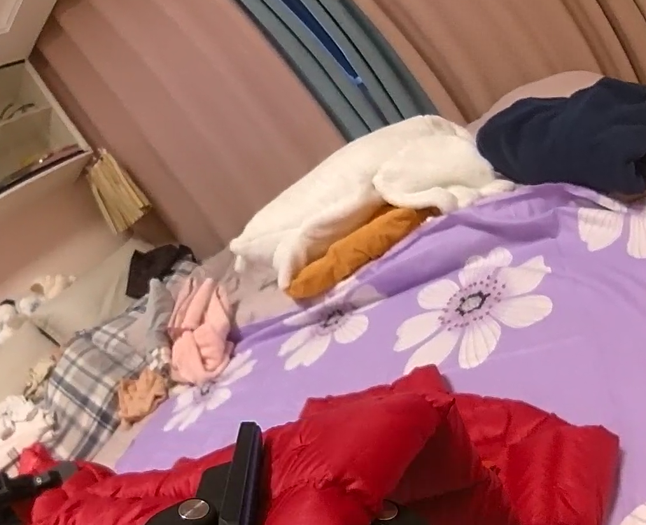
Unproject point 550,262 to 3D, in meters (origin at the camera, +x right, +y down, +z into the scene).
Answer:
(0.305, -0.013, 0.466)

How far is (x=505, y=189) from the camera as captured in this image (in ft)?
1.854

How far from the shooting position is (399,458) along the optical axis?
84mm

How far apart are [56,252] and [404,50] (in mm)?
1721

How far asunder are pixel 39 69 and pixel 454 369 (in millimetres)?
2434

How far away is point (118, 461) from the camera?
746 mm

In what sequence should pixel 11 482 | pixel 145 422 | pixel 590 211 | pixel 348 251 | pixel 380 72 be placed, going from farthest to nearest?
pixel 380 72 > pixel 145 422 > pixel 348 251 > pixel 590 211 > pixel 11 482

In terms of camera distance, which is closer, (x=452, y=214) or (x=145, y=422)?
(x=452, y=214)

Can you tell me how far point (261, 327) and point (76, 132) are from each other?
160.6 cm

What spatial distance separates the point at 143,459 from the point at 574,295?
817mm

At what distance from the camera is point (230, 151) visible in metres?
1.587

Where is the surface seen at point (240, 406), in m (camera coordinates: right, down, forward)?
(-0.146, 0.254, 0.650)

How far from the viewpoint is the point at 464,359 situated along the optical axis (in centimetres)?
41.8

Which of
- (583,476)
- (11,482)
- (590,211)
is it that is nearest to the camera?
(583,476)

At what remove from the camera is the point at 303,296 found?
0.755 metres

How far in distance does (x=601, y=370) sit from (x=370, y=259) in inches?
18.62

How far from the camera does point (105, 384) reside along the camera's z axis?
1033 millimetres

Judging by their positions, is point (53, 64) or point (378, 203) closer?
point (378, 203)

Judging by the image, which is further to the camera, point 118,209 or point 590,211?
point 118,209

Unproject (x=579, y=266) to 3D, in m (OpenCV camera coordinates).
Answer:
(0.321, -0.010, 0.418)

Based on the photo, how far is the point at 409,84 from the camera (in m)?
1.262

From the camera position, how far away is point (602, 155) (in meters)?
0.420

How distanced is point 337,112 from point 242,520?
4.783 ft
